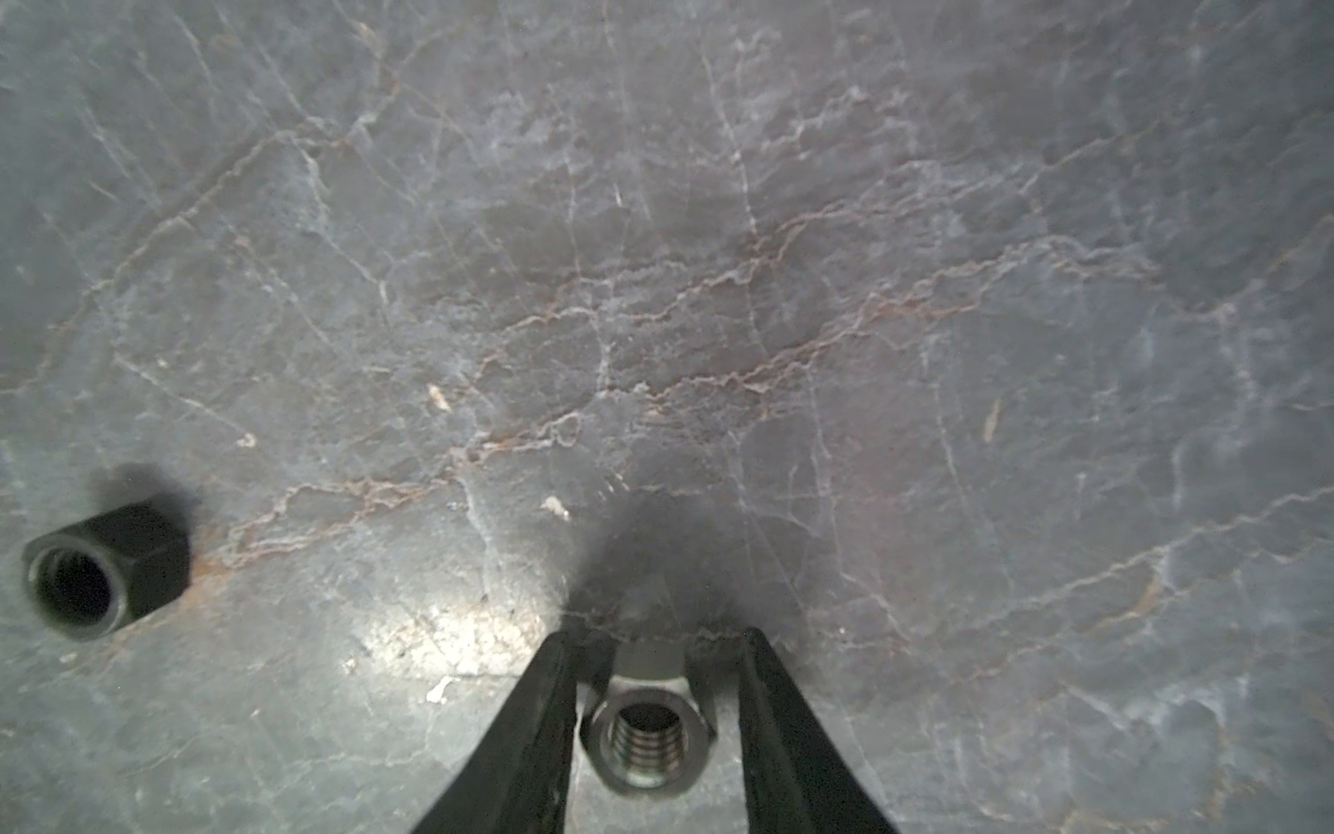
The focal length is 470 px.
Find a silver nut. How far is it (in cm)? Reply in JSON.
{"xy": [646, 731], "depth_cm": 9.5}
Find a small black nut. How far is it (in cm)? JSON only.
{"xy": [108, 568], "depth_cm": 8.7}
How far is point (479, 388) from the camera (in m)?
0.09
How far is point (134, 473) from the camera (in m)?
0.10
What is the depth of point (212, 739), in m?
0.10
